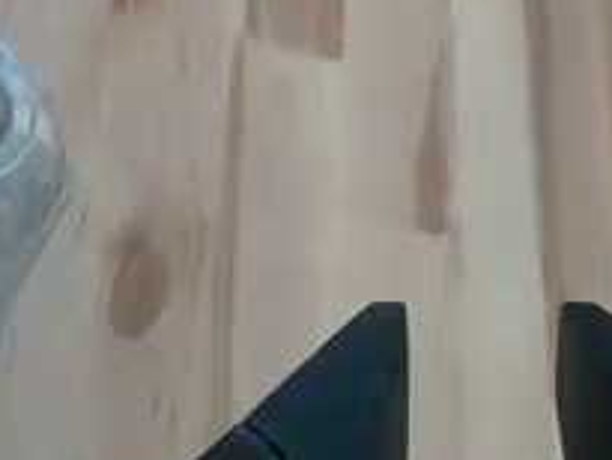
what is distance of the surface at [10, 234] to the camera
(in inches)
8.7
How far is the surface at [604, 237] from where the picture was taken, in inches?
15.5
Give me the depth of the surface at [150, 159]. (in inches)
12.8
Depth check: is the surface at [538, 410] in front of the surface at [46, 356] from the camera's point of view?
Nope
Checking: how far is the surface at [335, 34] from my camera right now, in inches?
14.7
